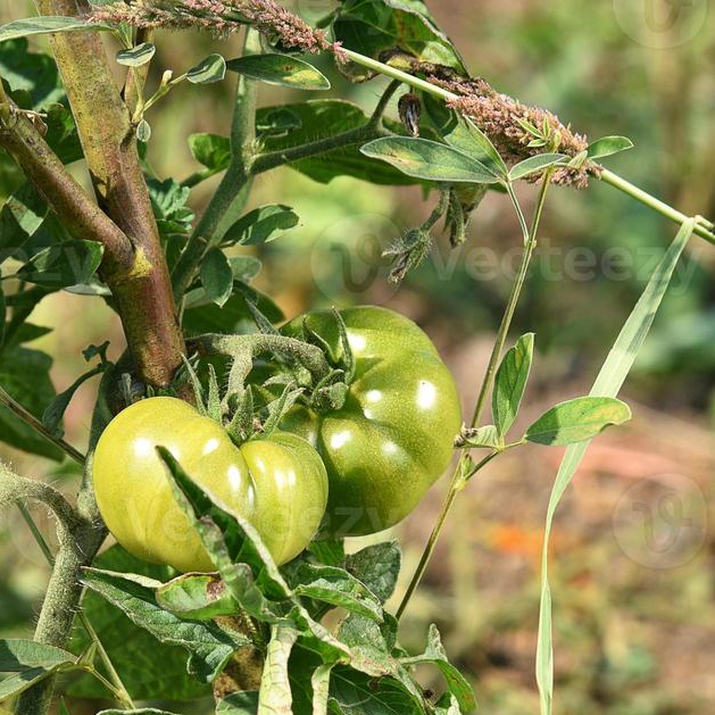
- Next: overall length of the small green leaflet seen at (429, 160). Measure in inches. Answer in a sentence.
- At its longest, the small green leaflet seen at (429, 160) measures roughly 1.7 in.
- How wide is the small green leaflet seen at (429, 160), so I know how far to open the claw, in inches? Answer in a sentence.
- The true width of the small green leaflet seen at (429, 160) is 0.5 in.
